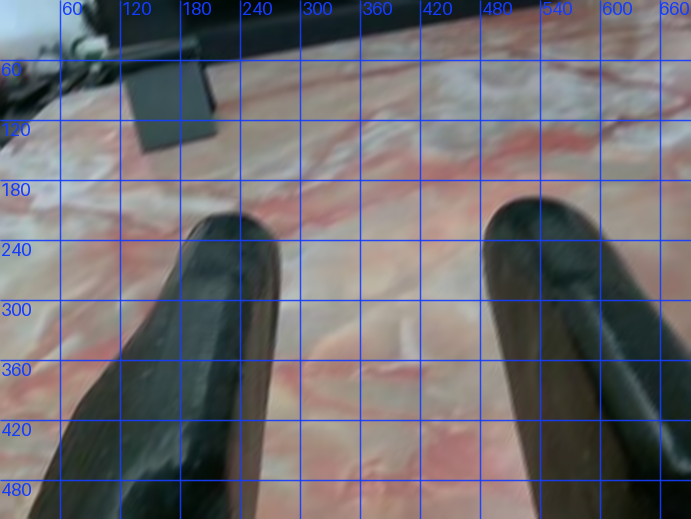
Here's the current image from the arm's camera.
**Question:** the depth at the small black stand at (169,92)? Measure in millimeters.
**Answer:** ~556 millimetres

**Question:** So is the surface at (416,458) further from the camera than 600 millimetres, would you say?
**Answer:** Nope

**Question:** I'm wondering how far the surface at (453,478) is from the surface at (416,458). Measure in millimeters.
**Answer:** ~16 millimetres

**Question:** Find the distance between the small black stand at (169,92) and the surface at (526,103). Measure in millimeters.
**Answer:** ~291 millimetres

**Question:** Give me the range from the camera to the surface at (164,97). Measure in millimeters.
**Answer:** ~556 millimetres

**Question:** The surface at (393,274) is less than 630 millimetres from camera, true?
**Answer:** Yep

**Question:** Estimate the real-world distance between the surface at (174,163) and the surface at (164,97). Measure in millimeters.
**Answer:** ~66 millimetres

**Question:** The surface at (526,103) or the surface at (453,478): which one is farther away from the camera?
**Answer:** The surface at (526,103)

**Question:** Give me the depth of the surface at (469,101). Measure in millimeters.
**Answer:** ~533 millimetres

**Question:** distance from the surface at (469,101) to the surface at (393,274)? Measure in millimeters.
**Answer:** ~240 millimetres

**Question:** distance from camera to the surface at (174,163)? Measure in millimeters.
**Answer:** ~532 millimetres

